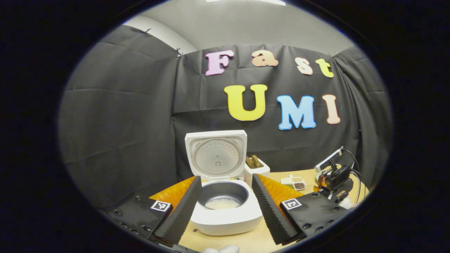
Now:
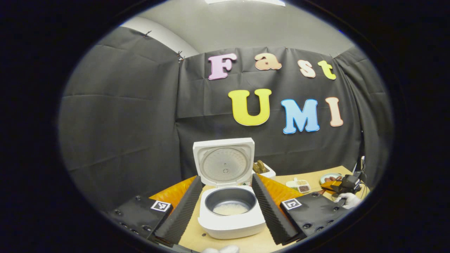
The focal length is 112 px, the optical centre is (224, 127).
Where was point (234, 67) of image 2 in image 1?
[231, 63]
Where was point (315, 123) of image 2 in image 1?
[311, 120]
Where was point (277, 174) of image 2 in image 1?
[271, 170]
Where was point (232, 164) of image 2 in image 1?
[225, 156]
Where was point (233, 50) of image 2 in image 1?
[230, 47]
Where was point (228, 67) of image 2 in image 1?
[225, 63]
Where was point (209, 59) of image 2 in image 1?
[207, 55]
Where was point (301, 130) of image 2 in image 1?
[297, 126]
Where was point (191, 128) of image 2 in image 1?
[186, 122]
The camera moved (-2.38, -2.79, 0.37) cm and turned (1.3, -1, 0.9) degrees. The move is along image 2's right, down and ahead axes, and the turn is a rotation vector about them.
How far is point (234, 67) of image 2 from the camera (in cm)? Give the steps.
In image 1: (231, 63)
Lens distortion: too large to triangulate
Depth ≈ 93.3 cm
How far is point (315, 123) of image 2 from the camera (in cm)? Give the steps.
In image 1: (311, 120)
Lens distortion: too large to triangulate
Depth ≈ 74.8 cm
